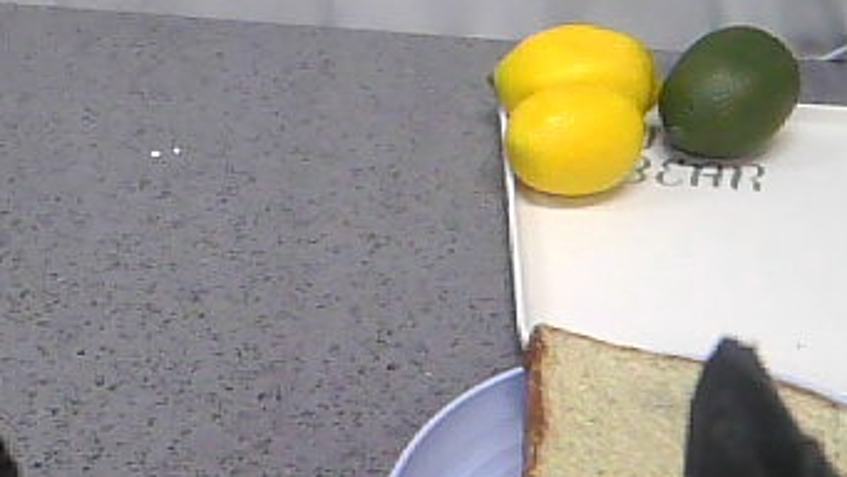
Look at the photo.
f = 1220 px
In reality, the lemon near (x=577, y=135) is 7 centimetres wide.
From the lens, the lemon near (x=577, y=135) is about 60 centimetres away.
